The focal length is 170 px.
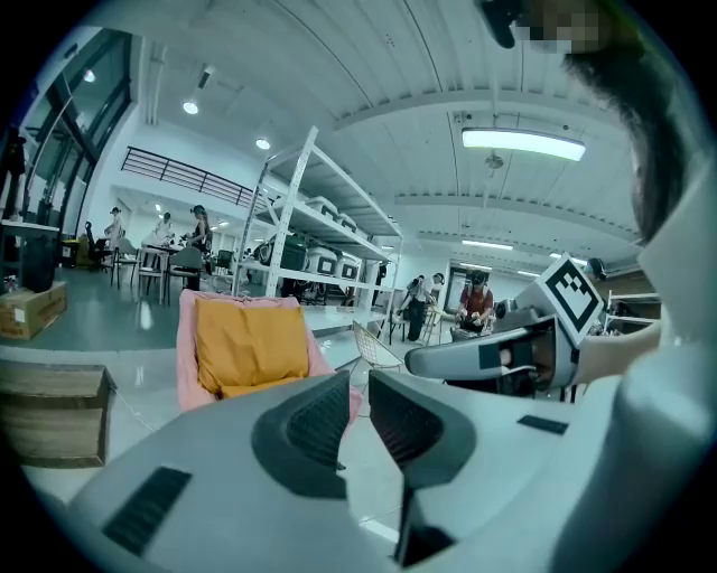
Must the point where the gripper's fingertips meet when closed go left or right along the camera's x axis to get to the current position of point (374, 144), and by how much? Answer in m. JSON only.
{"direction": "right", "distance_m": 0.184}

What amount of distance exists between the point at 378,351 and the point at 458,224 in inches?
138.38

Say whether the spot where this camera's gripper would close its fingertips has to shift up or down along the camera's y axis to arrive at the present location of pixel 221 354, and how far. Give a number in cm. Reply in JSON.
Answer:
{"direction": "down", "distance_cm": 19.7}

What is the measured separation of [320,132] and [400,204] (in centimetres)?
183.9

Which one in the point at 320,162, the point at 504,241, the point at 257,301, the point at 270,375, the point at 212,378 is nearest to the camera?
the point at 212,378

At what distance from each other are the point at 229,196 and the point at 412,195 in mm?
5331

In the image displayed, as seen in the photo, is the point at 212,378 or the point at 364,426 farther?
the point at 364,426

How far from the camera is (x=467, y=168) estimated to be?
174.2cm

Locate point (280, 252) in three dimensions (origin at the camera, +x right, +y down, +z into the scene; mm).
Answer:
(-441, -191, 880)

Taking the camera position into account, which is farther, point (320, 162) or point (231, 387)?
point (320, 162)

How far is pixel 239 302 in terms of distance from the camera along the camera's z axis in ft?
2.418

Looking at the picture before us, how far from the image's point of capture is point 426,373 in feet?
0.388

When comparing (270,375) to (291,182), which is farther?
(291,182)

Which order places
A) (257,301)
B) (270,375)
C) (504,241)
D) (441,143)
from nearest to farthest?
(270,375)
(257,301)
(441,143)
(504,241)

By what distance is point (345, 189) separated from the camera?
1.413 metres

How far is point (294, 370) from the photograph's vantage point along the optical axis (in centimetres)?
67.4

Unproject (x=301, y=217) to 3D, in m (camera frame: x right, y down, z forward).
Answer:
(-0.428, -0.512, 1.163)

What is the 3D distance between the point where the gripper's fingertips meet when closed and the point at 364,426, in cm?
141.0

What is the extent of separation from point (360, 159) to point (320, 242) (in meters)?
1.446

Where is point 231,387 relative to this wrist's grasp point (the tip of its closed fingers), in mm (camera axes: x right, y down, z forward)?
(-480, 321, 366)

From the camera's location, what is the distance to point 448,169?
189.5cm

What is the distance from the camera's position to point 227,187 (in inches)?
157.07

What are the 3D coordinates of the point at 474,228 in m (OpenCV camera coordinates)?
(2.611, -1.317, 3.302)

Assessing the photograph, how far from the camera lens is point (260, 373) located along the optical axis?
0.573m

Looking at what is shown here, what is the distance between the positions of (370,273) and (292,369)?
2.129 m

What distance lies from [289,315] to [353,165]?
252.1cm

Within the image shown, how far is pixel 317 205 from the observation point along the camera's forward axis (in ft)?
4.125
